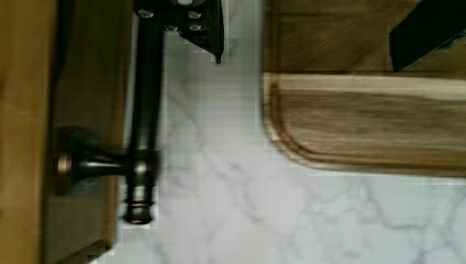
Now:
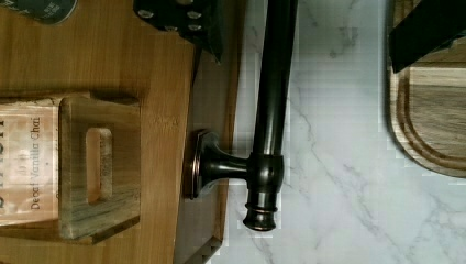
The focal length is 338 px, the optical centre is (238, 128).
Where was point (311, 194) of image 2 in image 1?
[201, 192]
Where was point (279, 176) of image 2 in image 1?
[155, 169]
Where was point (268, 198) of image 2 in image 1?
[144, 192]
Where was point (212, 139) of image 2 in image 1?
[88, 136]
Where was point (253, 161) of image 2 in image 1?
[130, 157]
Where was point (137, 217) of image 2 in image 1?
out of view
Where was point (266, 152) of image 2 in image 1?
[141, 147]
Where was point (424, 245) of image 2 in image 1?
[301, 234]
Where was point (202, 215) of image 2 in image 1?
[82, 215]
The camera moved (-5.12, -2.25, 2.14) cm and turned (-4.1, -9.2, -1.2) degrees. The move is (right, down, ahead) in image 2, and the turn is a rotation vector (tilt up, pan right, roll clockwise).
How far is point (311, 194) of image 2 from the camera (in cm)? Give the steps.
In image 1: (201, 192)
Lens distortion: small
Without the rotation = (201, 192) rotated by (4.1, 9.2, 1.2) degrees = (254, 167)
Parallax in x = 254 - 311 = -57 px
Pixels from centre = 254 - 238 = 16 px
Depth = (focal length · move right - pixels from centre · move ahead) / parallax = (338 · (-5.12) - 16 · 2.14) / (-57) = (-1730.56 - 34.24) / (-57) = -1764.8 / (-57) = 31.0 cm
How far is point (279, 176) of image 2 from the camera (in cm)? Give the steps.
In image 1: (155, 169)
Lens distortion: small
Without the rotation = (155, 169) rotated by (4.1, 9.2, 1.2) degrees = (211, 143)
Parallax in x = 211 - 279 = -68 px
Pixels from centre = 211 - 238 = -27 px
Depth = (focal length · move right - pixels from centre · move ahead) / parallax = (338 · (-5.12) - (-27) · 2.14) / (-68) = (-1730.56 - (-57.78)) / (-68) = -1672.78 / (-68) = 24.6 cm
